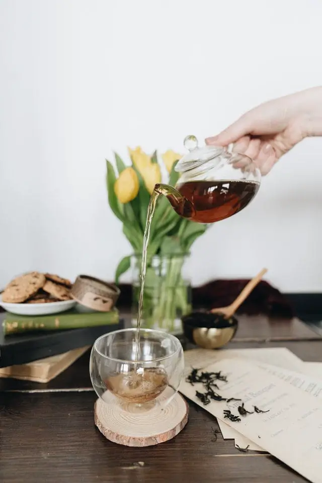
Question: Do you think the dark red cloth located at x=252, y=303 or the surface at x=235, y=184 is closer to the camera?
Answer: the surface at x=235, y=184

Question: Do you think the double-walled glass cup located at x=138, y=373 or the glass vase located at x=161, y=293 is closer to the camera?
Answer: the double-walled glass cup

Question: Do you think the surface at x=246, y=254 or the wooden scoop located at x=240, y=297 is closer to the camera?
Answer: the wooden scoop located at x=240, y=297

Question: Do you think the surface at x=250, y=65 or the surface at x=70, y=395 is closer to the camera?
Answer: the surface at x=70, y=395

Question: dist the wooden scoop located at x=240, y=297 to the glass vase located at x=161, y=293? No need to be exact.
Answer: 12 centimeters

Question: Along the viewing direction, how far away is the glass teapot located at x=212, y=182? No need to be exact.
Answer: 62 centimeters

Question: Camera-to-wooden tree-slice coaster located at x=140, y=422 range? No need to be exact.
Answer: 55 centimeters

